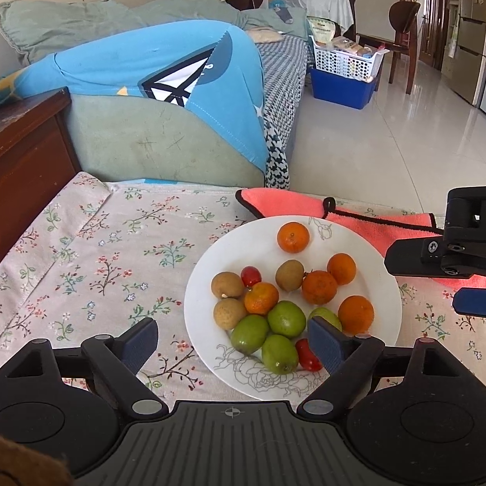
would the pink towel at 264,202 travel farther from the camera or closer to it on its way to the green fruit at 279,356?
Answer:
closer
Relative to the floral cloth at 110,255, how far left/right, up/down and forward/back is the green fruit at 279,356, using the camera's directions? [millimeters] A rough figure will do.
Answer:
184 to the right, 74 down, 125 back
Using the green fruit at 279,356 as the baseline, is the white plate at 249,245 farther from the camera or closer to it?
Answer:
farther
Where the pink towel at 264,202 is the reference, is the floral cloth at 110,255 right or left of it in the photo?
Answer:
left
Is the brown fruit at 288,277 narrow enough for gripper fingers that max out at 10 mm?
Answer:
no
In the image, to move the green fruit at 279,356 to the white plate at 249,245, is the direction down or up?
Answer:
up
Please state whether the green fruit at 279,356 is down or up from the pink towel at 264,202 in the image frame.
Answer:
down
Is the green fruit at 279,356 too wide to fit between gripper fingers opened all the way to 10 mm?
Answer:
yes
